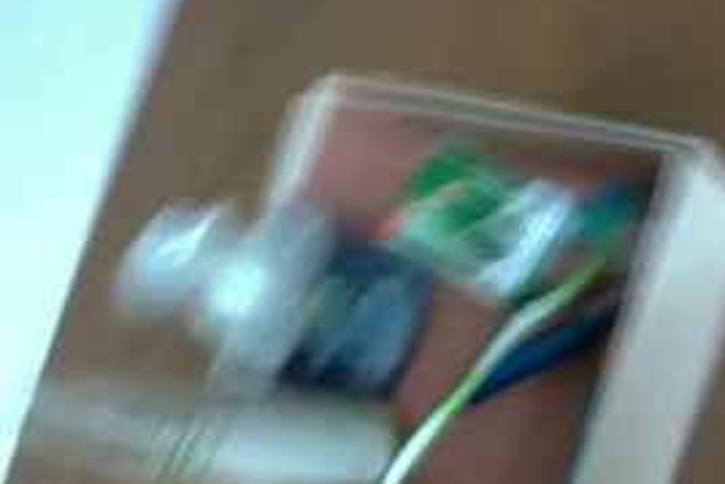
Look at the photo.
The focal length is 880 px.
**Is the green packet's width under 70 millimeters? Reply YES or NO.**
YES

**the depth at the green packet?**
about 414 millimeters

